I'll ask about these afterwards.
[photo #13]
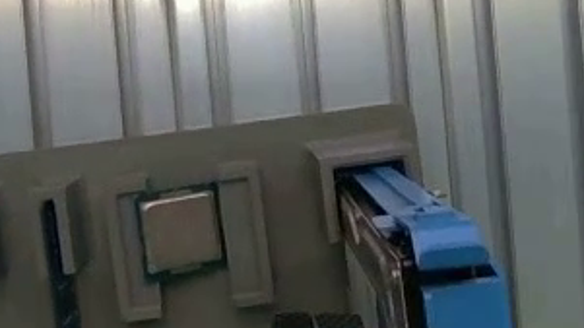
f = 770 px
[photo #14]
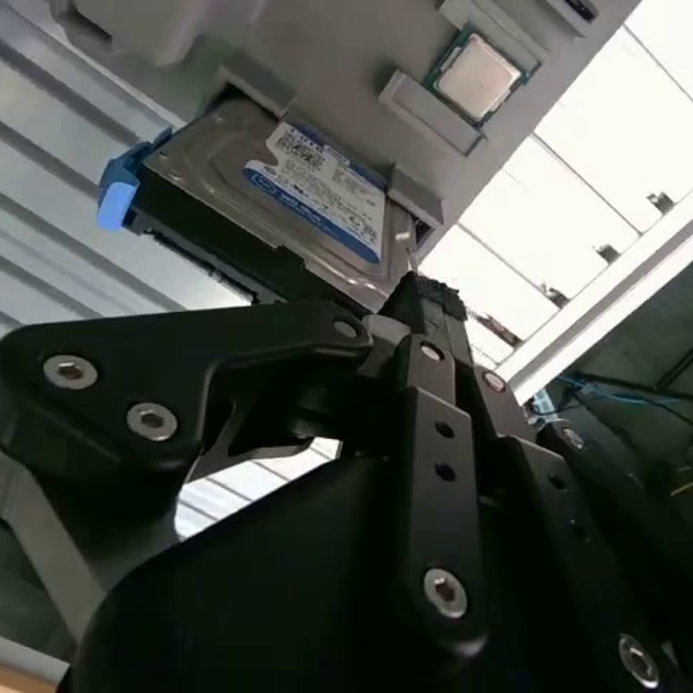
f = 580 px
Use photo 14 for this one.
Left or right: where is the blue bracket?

Left.

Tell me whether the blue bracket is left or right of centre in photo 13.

Right.

